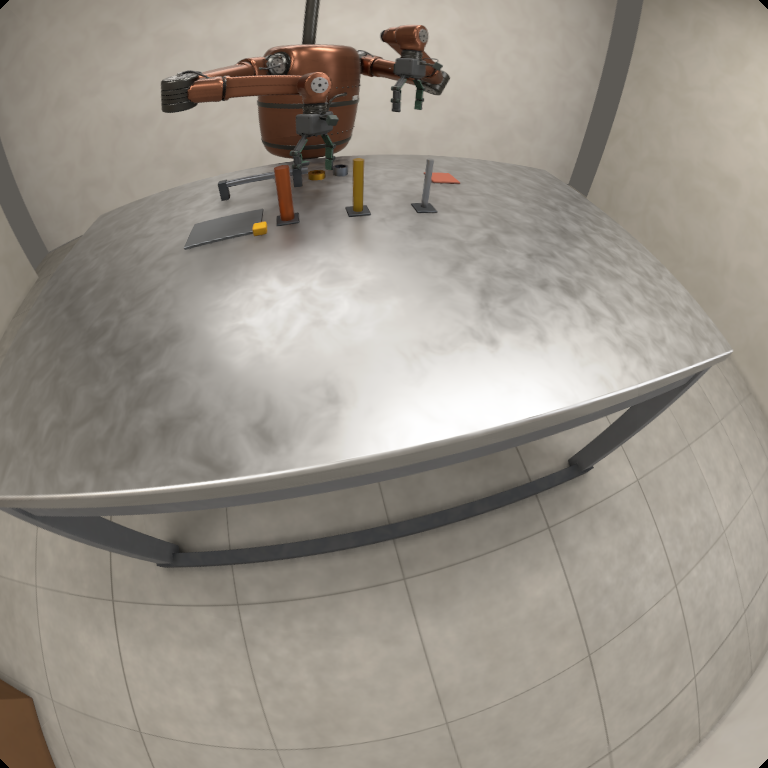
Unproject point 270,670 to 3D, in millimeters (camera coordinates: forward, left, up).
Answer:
(739, 383, -967)

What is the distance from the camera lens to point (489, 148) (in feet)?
10.482

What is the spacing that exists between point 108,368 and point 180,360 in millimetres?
151

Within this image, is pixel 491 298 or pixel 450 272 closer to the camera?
pixel 491 298

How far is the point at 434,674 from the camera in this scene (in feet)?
2.515

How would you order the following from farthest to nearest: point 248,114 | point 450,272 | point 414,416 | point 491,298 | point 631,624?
point 248,114 → point 631,624 → point 450,272 → point 491,298 → point 414,416

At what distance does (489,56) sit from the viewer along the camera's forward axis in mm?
2134

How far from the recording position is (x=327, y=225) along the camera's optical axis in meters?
0.623

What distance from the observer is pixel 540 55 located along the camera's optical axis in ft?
6.780

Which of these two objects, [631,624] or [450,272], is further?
[631,624]

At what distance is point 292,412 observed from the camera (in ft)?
1.206

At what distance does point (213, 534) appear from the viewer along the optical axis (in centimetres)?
100.3

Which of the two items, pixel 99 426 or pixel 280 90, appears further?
pixel 280 90

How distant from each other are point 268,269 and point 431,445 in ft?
1.354

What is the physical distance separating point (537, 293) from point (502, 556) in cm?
95.1

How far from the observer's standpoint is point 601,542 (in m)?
1.027

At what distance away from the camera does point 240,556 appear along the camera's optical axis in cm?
92.1

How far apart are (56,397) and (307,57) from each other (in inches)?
46.63

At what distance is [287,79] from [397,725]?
1.959 metres

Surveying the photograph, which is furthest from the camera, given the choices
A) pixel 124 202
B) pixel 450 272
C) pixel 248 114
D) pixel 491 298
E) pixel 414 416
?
pixel 124 202

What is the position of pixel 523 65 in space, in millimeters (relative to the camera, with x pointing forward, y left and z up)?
(2210, -1641, 3747)

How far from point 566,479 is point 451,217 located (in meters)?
1.077

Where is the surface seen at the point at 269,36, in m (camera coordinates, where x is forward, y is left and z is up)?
(1.641, 1.093, 3.317)
